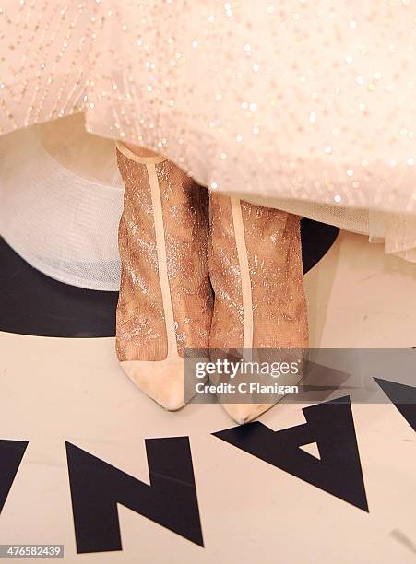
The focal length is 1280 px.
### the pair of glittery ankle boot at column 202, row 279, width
Approximately 17.0 cm.

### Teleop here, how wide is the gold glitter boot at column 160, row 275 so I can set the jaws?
Approximately 7.8 cm.

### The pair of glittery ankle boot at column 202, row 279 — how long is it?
Approximately 25.0 cm.

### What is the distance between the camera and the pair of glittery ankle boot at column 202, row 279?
Approximately 118.5 cm.

